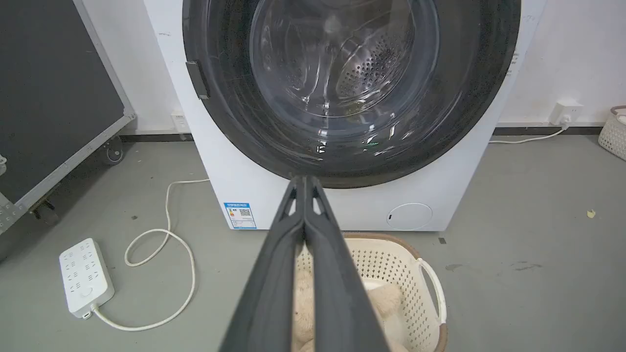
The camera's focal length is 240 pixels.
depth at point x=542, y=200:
74 centimetres
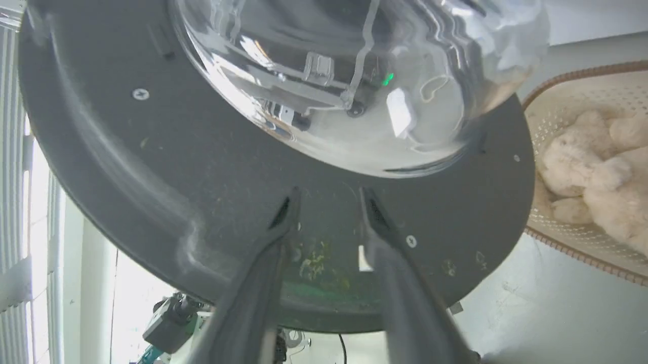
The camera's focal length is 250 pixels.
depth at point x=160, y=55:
15 centimetres
